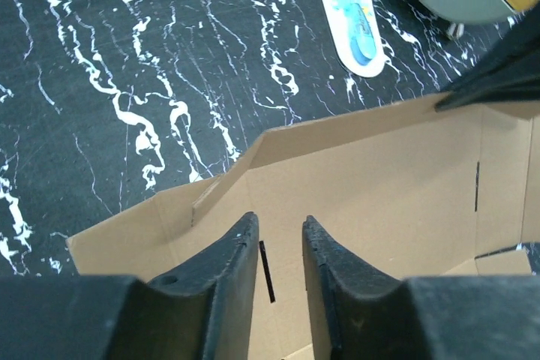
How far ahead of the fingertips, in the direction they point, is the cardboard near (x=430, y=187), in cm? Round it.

About 12 cm.

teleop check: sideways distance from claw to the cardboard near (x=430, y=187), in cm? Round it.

15 cm to the right.

